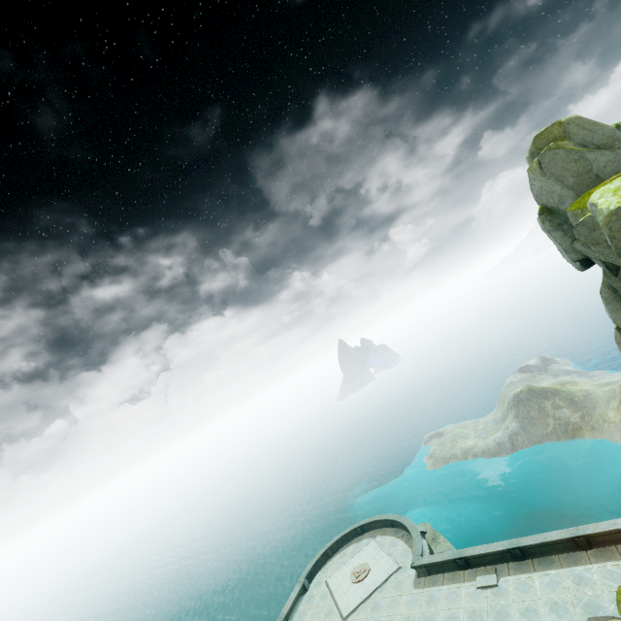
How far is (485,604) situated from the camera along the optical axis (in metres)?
18.4

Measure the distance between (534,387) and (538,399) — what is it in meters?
2.16

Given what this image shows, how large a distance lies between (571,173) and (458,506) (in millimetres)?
51019

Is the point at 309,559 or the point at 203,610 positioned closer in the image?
the point at 309,559

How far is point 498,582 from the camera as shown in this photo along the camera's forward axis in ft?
62.8

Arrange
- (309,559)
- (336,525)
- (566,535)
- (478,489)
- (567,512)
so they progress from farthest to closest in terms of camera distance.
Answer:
(336,525) → (309,559) → (478,489) → (567,512) → (566,535)

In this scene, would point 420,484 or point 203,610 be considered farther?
point 203,610

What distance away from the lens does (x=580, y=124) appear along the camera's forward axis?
13.0 metres

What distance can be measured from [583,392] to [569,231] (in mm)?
47179

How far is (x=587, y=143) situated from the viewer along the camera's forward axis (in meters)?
12.7

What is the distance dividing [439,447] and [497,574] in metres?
45.5

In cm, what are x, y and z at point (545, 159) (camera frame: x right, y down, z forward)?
(983, -631, 1298)

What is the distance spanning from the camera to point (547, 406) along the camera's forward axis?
48.5 meters

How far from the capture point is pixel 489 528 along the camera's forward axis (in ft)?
139

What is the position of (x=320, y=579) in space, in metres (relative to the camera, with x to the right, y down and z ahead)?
(0.95, 25.00, 28.83)

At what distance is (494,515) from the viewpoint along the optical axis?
1711 inches

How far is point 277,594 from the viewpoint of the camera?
200ft

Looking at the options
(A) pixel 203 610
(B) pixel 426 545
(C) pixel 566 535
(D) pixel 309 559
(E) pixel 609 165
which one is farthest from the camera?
(A) pixel 203 610

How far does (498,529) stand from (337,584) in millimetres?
28096

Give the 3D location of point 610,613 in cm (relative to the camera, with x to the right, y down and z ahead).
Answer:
(1421, 1435, 1470)

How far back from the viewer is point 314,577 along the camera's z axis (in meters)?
29.6

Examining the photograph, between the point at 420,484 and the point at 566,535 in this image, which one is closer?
the point at 566,535

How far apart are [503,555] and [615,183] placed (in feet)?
76.0
